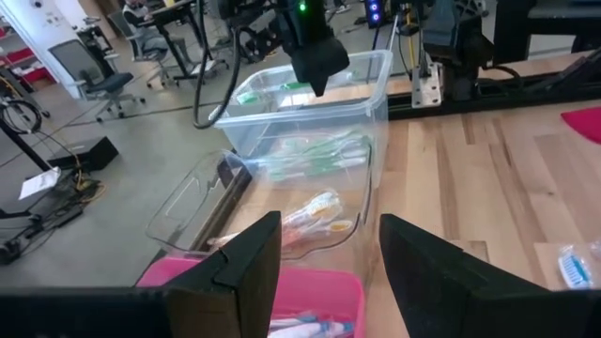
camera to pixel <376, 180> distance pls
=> Roughly 45.7 centimeters.
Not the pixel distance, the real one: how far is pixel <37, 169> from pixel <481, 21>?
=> Roughly 388.2 centimeters.
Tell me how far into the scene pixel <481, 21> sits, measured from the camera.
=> Roughly 46.4 centimeters.
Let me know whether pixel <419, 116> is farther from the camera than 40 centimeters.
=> Yes.
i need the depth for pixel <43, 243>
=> Roughly 216.6 centimeters.
